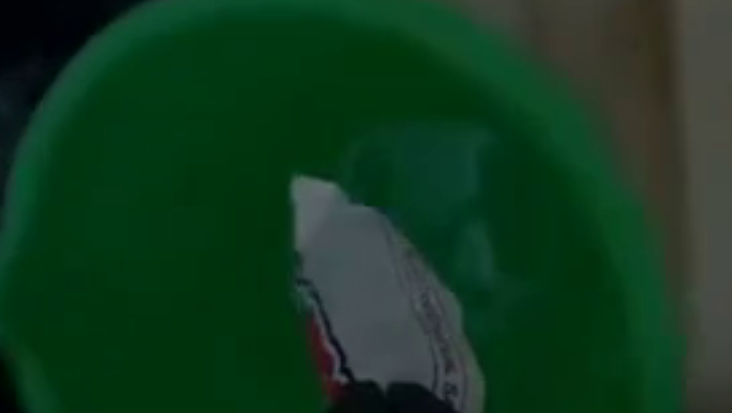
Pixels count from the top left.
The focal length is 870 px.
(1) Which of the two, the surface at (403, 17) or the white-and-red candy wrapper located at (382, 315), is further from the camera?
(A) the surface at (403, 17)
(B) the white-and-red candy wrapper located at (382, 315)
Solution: A
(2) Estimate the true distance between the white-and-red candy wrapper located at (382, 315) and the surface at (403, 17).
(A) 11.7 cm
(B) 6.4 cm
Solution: B
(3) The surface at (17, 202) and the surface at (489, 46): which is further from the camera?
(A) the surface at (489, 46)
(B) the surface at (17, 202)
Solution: B
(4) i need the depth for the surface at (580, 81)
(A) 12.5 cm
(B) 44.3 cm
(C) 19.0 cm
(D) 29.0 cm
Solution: D
